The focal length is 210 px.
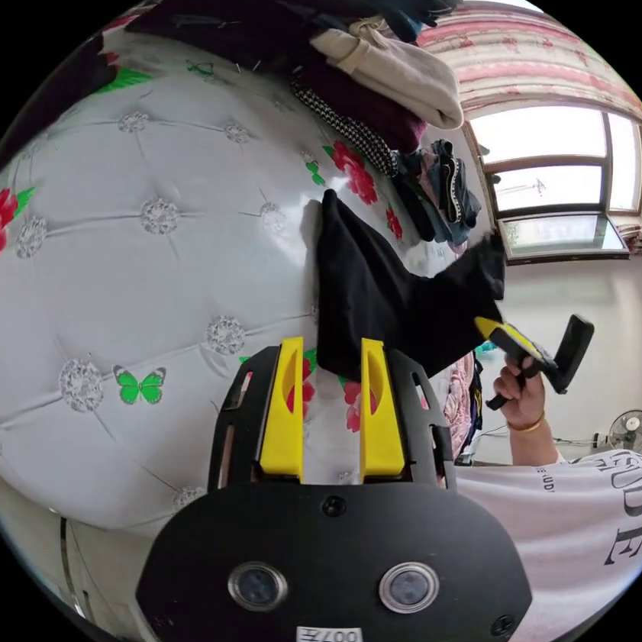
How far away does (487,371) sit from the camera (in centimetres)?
153.2

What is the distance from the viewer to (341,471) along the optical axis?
0.23 metres

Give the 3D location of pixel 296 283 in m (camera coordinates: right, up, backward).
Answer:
(-0.026, 0.039, -0.224)

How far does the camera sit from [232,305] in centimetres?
17.1

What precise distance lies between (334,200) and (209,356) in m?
0.24

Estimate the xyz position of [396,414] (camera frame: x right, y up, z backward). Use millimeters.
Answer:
(29, -35, -74)

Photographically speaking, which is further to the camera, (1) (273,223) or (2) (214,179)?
(1) (273,223)

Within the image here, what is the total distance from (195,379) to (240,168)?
0.20m

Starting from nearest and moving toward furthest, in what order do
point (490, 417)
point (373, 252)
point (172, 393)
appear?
point (172, 393), point (373, 252), point (490, 417)

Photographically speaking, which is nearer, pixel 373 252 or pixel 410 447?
pixel 410 447

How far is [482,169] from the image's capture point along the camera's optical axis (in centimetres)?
114.3

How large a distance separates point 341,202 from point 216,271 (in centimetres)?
19.8

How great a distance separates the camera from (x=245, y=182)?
0.614 feet

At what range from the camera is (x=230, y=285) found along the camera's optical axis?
6.72 inches

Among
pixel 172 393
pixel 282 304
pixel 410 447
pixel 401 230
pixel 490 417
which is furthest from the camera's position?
pixel 490 417

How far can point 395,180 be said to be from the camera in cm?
48.2

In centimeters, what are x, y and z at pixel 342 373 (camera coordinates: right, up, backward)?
(2.3, -5.8, -23.1)

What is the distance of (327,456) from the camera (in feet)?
0.72

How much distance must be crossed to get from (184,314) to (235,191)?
12.6 centimetres

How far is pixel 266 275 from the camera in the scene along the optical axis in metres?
0.20

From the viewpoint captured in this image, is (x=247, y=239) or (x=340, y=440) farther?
(x=340, y=440)

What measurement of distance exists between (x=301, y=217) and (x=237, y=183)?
8.5cm

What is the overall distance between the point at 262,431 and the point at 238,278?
142 mm
